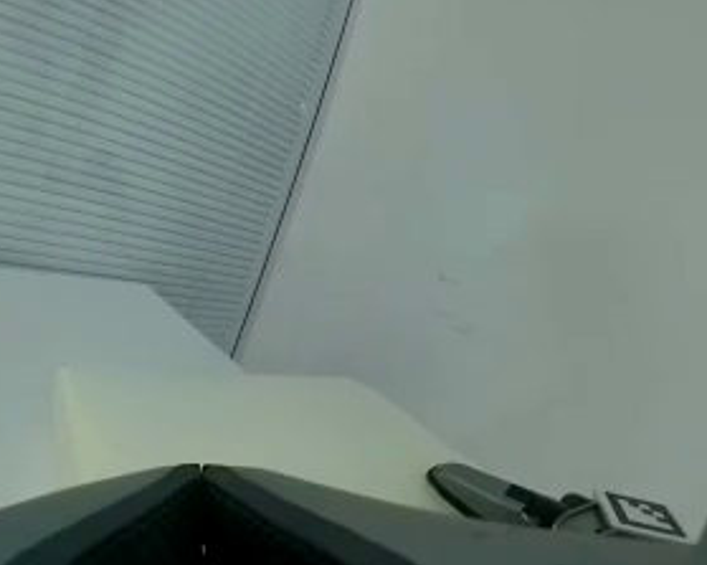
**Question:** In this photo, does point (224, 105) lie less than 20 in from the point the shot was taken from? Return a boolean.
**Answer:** false

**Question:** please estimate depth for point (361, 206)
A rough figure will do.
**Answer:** That's 40 in.

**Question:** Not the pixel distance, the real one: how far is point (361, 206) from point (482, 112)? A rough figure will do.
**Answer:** Roughly 15 in.

